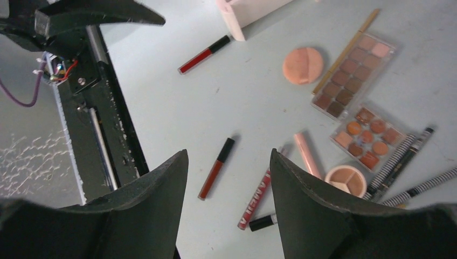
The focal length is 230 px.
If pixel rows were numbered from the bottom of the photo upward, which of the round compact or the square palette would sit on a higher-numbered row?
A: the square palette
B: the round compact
A
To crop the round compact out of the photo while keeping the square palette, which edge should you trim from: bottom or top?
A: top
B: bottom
B
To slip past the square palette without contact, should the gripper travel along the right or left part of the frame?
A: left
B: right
A
